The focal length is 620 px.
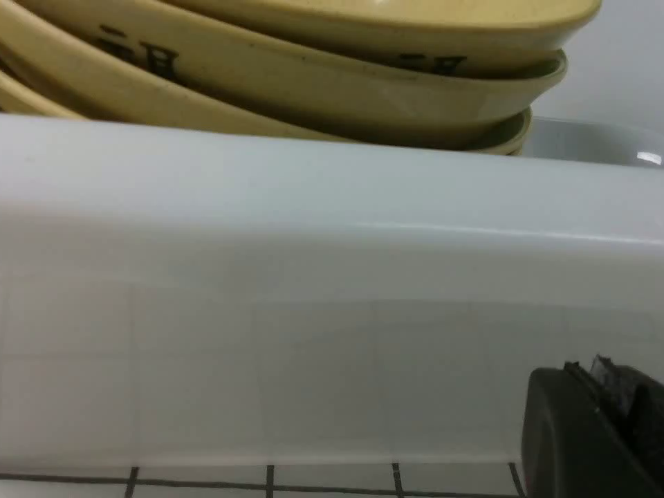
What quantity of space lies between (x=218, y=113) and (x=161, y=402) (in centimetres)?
8.4

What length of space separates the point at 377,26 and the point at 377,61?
10mm

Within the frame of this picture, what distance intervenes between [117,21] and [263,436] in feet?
0.43

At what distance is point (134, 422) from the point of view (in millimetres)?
192

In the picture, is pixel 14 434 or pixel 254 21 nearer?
pixel 254 21

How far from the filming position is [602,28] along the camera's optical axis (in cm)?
42.9

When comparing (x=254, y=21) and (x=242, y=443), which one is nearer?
(x=254, y=21)

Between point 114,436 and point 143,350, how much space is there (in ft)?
0.19

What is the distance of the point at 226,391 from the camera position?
0.18 meters

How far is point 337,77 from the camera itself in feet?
0.52

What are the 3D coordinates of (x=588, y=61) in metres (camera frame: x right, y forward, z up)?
(0.181, 0.441, 0.132)

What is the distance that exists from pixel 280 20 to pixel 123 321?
81mm

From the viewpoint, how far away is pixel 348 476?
8.93 inches

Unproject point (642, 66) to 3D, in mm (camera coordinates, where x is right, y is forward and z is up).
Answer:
(192, 385, 113)

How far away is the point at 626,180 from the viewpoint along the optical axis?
5.49 inches

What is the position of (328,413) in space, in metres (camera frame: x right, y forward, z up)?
(-0.001, 0.190, -0.050)

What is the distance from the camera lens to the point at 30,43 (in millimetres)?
163

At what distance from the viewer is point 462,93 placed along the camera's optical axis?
168 mm

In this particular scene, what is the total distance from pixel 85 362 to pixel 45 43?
81 millimetres

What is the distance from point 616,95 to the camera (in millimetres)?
405
